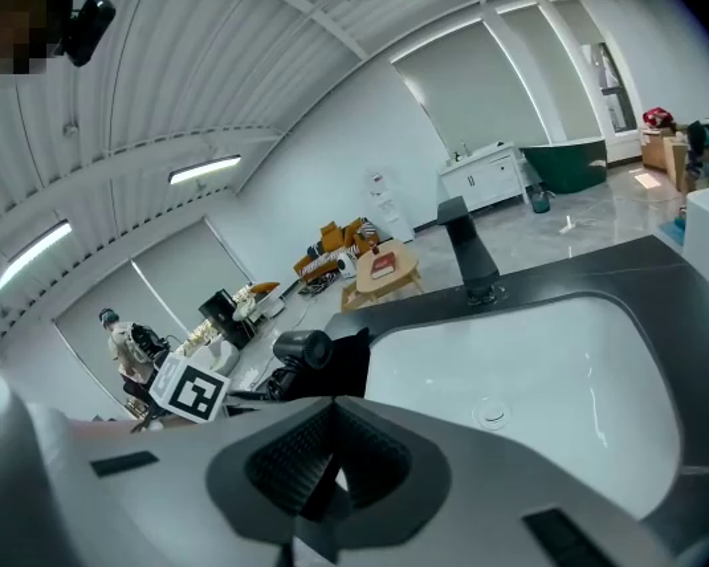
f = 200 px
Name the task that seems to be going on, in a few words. using a gripper at a sink counter
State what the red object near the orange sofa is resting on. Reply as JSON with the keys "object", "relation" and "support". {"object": "red object", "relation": "on", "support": "wooden table"}
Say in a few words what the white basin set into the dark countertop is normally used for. washing hands or objects
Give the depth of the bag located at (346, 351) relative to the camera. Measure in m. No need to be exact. 0.4
